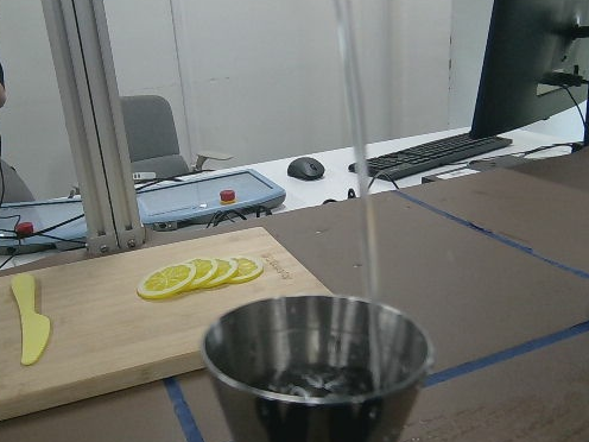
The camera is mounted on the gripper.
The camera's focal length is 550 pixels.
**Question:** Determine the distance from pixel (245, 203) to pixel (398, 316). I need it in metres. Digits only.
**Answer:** 0.94

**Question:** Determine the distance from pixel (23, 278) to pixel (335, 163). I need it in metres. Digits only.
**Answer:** 0.96

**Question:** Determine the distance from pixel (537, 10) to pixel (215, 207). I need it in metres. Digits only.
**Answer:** 0.65

